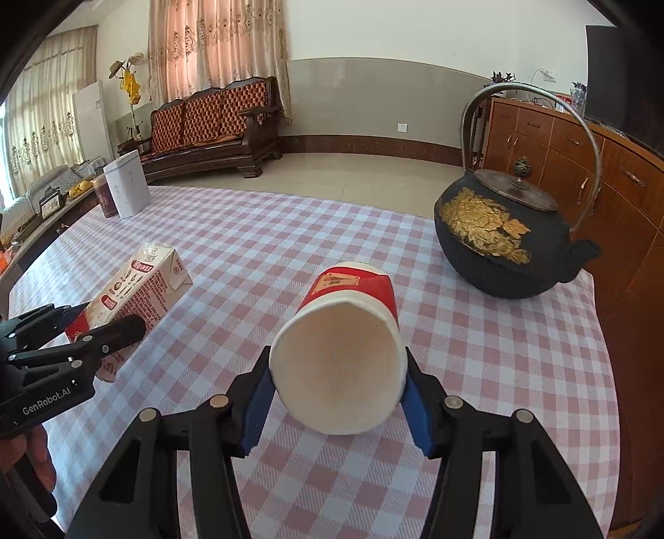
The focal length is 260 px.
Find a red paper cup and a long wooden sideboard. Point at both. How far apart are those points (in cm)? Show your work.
Red paper cup: at (337, 358), depth ~ 9.9 cm
Long wooden sideboard: at (515, 126), depth ~ 102.8 cm
Offset in the image plane ~ 148.7 cm
Depth offset = 102.8 - 9.9 = 92.9 cm
Straight-line distance = sqrt(offset in the image plane**2 + depth offset**2) = sqrt(148.7**2 + 92.9**2) = 175.3 cm
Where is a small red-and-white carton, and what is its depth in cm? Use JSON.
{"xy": [153, 279], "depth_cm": 14.1}
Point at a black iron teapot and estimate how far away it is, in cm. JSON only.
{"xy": [501, 231], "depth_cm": 15.5}
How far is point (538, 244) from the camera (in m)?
0.143
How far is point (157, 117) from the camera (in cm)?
187.2
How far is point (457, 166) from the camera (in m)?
2.074
